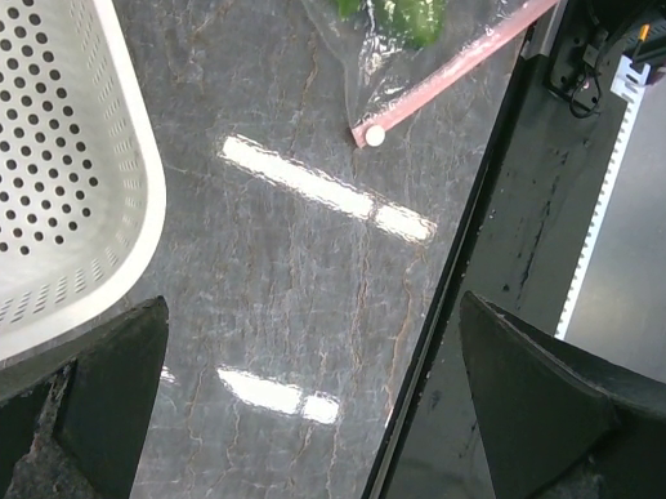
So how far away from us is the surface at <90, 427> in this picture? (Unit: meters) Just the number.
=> 0.098
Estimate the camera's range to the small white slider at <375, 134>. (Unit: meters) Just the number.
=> 0.402
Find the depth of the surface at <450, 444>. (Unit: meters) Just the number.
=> 0.439
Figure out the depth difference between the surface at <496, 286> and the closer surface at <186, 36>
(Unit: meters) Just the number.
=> 0.101
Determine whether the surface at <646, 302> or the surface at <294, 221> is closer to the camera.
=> surface at <294, 221>
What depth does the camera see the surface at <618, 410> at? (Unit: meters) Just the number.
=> 0.072
